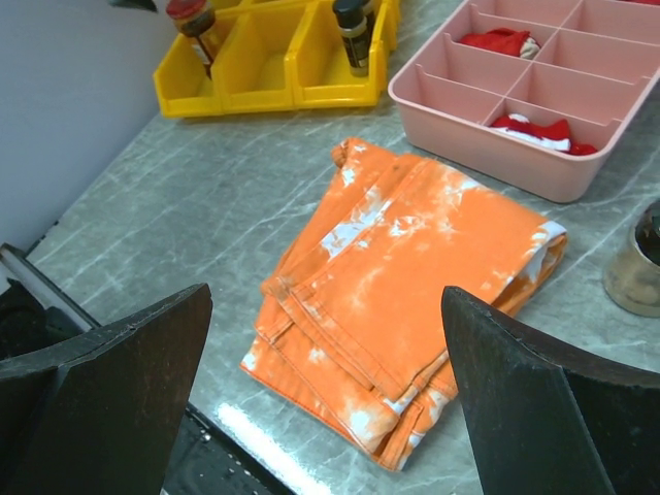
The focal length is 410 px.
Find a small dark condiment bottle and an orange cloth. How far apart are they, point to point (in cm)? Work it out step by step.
Small dark condiment bottle: at (352, 20), depth ≈ 53.5 cm
Orange cloth: at (349, 344), depth ≈ 37.7 cm
Gap across the image ≈ 39.2 cm
Depth gap = 53.5 − 37.7 = 15.8 cm
Straight-line distance = √(gap across the image² + depth gap²) = √(39.2² + 15.8²) = 42.3 cm
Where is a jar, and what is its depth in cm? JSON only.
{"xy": [193, 15], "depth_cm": 59.5}
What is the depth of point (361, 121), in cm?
56.5
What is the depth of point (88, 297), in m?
0.549
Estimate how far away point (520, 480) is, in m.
0.085
